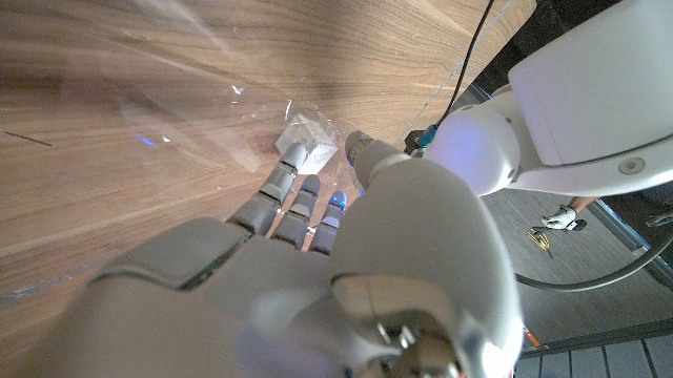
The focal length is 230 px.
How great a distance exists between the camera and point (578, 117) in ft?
0.393

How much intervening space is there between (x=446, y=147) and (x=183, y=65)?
21.1cm

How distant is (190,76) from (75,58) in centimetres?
6.3

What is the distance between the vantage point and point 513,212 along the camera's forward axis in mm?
1720

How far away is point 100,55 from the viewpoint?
144 millimetres

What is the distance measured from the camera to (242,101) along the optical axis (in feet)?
0.778

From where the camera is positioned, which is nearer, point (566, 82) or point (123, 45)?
point (566, 82)

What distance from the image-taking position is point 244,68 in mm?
212

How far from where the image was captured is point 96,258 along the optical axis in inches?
10.80

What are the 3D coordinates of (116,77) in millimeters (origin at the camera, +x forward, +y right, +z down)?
(158, -152, -75)

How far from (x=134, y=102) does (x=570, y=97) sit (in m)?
0.279

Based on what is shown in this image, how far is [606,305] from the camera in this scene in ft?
5.295

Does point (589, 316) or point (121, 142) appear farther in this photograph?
point (589, 316)

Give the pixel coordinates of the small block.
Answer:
(306,138)

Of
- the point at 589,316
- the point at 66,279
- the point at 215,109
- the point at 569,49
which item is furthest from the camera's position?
the point at 589,316

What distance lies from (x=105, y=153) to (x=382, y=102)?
1.272ft

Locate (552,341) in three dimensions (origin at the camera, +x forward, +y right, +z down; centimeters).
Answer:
(180.0, 163.1, 103.0)

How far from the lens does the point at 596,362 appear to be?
1615mm
